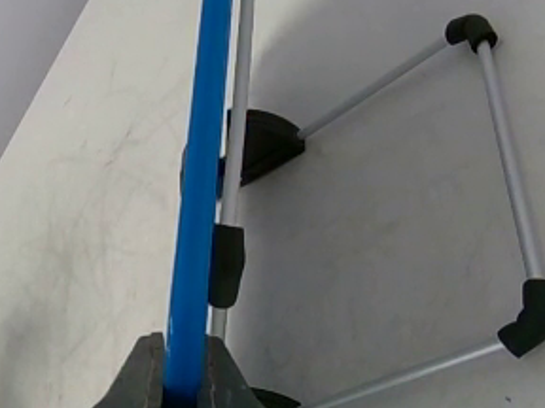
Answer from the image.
<question>I'm trying to tell which is farther from the camera, the spot at pixel (364, 233) or the spot at pixel (95, 374).</question>
<answer>spot at pixel (95, 374)</answer>
<question>I'm trying to tell which is farther from the camera, the spot at pixel (364, 346) or the spot at pixel (360, 34).</question>
<answer>spot at pixel (360, 34)</answer>
<question>I'm trying to tell which is farther from the camera, the spot at pixel (114, 65) or the spot at pixel (457, 67).</question>
<answer>spot at pixel (114, 65)</answer>
<question>What is the depth value of the spot at pixel (428, 165) (metres)? Leave out the unit.</question>
<answer>0.317</answer>
